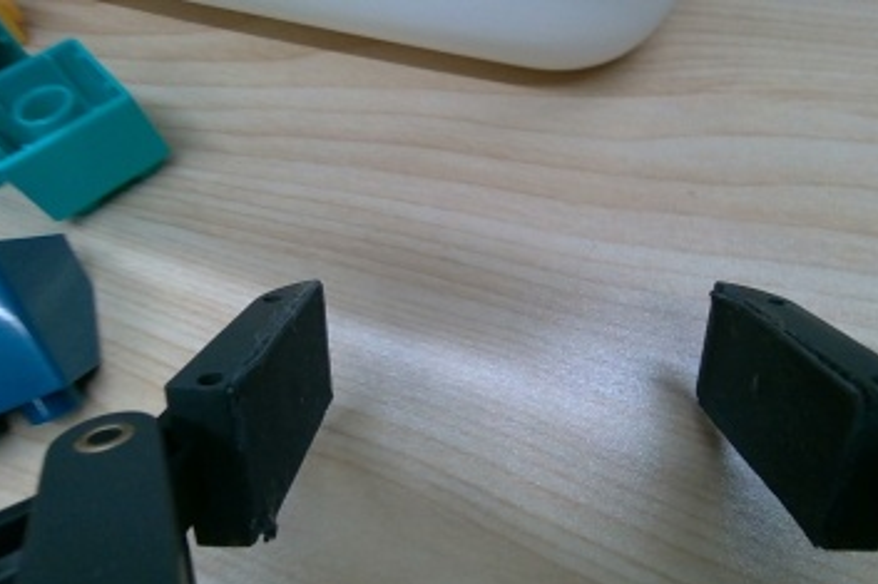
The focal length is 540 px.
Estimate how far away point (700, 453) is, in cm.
10.0
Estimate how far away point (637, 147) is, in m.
0.137
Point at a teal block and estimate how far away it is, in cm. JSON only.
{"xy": [53, 123], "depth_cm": 12.2}
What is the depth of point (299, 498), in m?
0.099
